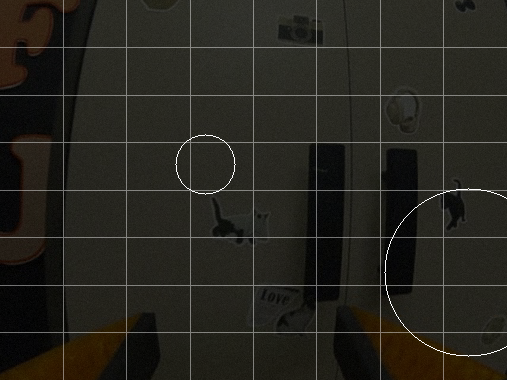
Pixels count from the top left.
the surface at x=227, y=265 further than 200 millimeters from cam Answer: yep
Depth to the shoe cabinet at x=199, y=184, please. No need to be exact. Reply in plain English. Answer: The camera is separated from the shoe cabinet at x=199, y=184 by 347 millimeters.
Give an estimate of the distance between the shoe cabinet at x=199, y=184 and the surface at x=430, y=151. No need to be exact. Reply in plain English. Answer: The actual distance between the shoe cabinet at x=199, y=184 and the surface at x=430, y=151 is close to 243 millimeters.
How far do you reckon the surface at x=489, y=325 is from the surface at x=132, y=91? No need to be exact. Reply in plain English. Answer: The segment joining the surface at x=489, y=325 and the surface at x=132, y=91 has a length of 525 millimeters.
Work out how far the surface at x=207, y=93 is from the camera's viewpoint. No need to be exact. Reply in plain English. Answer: In this image, the depth of the surface at x=207, y=93 is roughly 346 millimeters.
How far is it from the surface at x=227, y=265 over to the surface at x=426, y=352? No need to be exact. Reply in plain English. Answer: The Euclidean distance from the surface at x=227, y=265 to the surface at x=426, y=352 measures 255 millimeters.
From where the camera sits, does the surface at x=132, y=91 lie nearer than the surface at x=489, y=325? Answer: yep
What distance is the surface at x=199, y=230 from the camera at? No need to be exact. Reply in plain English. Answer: The surface at x=199, y=230 is at a depth of 347 millimeters.
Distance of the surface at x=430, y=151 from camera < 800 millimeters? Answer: yep
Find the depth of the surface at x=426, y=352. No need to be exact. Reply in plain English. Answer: From the lens, the surface at x=426, y=352 is about 110 millimeters away.
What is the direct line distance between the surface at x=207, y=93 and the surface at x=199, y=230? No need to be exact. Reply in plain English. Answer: As the crow flies, the surface at x=207, y=93 to the surface at x=199, y=230 is 147 millimeters.
